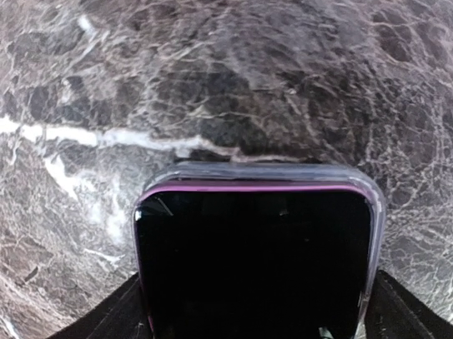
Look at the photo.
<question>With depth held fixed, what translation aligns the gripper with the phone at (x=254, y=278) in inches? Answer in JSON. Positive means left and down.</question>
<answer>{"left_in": 0.1, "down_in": -0.5}</answer>
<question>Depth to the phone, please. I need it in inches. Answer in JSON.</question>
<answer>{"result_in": 3.3}</answer>
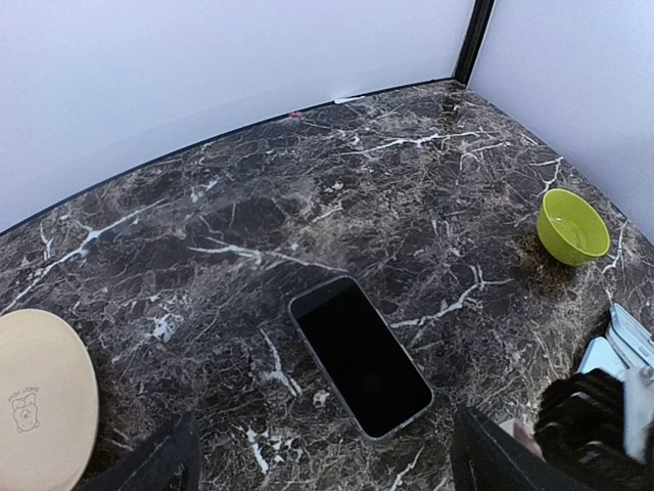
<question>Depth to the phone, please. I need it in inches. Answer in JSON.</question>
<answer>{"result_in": 11.5}</answer>
